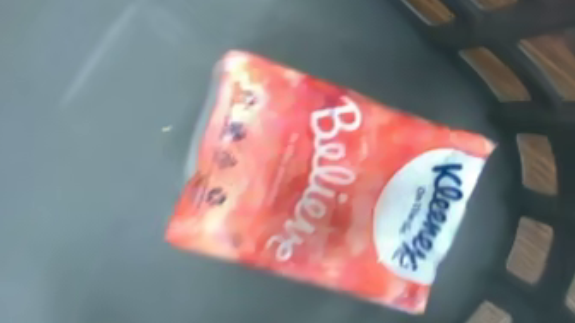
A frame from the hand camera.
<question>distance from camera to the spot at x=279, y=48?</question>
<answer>165 millimeters.</answer>
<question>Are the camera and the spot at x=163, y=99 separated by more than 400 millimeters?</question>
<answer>No.</answer>
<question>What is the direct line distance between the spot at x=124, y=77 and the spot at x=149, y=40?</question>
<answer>13 millimeters.</answer>
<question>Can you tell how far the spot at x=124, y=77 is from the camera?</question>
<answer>156 millimeters.</answer>
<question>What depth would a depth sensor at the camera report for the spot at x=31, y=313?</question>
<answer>166 millimeters.</answer>
